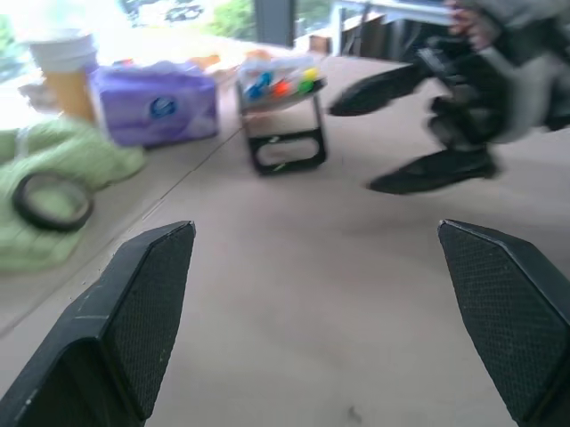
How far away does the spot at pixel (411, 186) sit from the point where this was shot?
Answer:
23.9 centimetres.
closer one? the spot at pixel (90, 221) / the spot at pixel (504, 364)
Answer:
The spot at pixel (504, 364).
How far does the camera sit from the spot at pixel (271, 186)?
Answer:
32.4 centimetres.
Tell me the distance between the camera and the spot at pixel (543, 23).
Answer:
18.5 centimetres.
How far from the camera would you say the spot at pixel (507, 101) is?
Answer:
20.4 centimetres.
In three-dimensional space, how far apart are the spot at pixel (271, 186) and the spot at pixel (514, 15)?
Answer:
21.1 centimetres.
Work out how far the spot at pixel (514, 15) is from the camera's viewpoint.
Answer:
18.6 centimetres.
